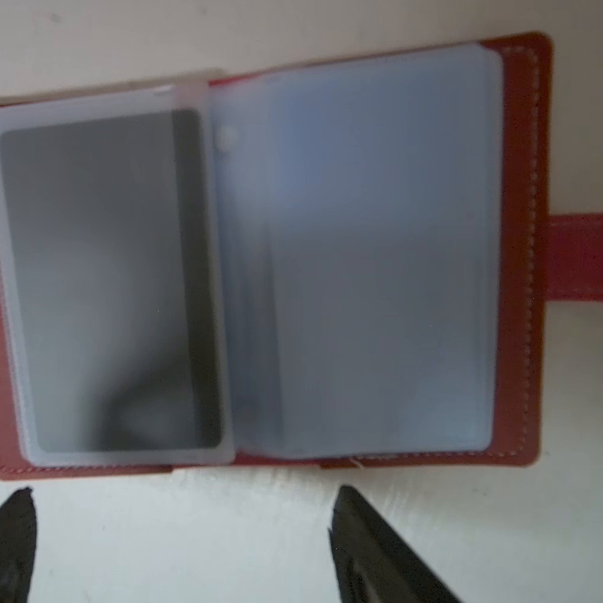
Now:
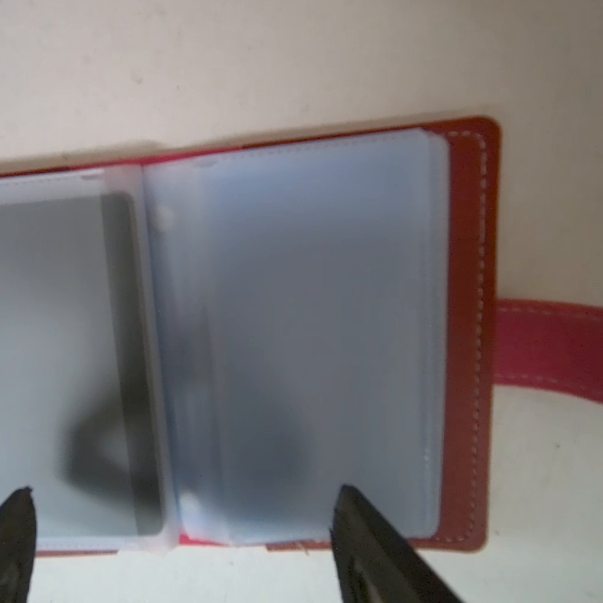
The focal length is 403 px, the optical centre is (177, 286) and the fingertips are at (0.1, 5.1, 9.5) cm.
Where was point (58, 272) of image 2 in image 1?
[128, 188]
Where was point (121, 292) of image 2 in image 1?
[189, 208]
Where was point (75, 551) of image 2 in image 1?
[131, 469]
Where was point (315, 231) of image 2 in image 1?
[374, 145]
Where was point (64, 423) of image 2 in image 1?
[128, 342]
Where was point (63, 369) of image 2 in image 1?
[131, 286]
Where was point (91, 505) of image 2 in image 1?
[153, 416]
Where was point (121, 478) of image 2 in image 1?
[182, 393]
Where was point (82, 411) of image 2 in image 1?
[146, 325]
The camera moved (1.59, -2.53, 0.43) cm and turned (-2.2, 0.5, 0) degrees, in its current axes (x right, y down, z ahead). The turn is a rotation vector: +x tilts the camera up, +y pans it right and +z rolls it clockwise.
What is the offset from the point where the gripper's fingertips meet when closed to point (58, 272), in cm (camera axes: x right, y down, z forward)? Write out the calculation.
Match in image 1: (128, 188)
Lens distortion: small
With the camera's turn undone = (128, 188) rotated by (2.2, -0.5, 0) degrees = (124, 171)
Disparity in y = 171 − 272 = -101 px
Pixels from centre = 171 − 286 = -115 px
Depth = (focal length × move down − pixels from centre × move ahead) ÷ disparity = (403 × (-2.53) − (-115) × 0.43) ÷ (-101) = (-1019.59 − (-49.45)) ÷ (-101) = -970.14 ÷ (-101) = 9.6 cm
Right of the camera = (x − centre x) × depth ÷ focal length = (58 − 177) × 9.6 ÷ 403 = -2.8 cm
Down from the camera = (y − centre y) × depth ÷ focal length = (272 − 286) × 9.6 ÷ 403 = -0.3 cm
Offset = (right, down, depth) − fingertips = (-2.8, -0.3, 9.6) − (0.1, 5.1, 9.5) = (-2.9, -5.4, 0.1) cm
Between the fingers? no
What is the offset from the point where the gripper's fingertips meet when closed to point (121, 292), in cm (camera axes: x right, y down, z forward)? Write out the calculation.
Match in image 1: (189, 208)
Lens distortion: small
With the camera's turn undone = (189, 208) rotated by (2.2, -0.5, 0) degrees = (186, 192)
Disparity in y = 192 − 292 = -100 px
Pixels from centre = 192 − 286 = -94 px
Depth = (focal length × move down − pixels from centre × move ahead) ÷ disparity = (403 × (-2.53) − (-94) × 0.43) ÷ (-100) = (-1019.59 − (-40.42)) ÷ (-100) = -979.17 ÷ (-100) = 9.8 cm
Right of the camera = (x − centre x) × depth ÷ focal length = (121 − 177) × 9.8 ÷ 403 = -1.4 cm
Down from the camera = (y − centre y) × depth ÷ focal length = (292 − 286) × 9.8 ÷ 403 = 0.1 cm
Offset = (right, down, depth) − fingertips = (-1.4, 0.1, 9.8) − (0.1, 5.1, 9.5) = (-1.5, -5.0, 0.3) cm
Between the fingers? no
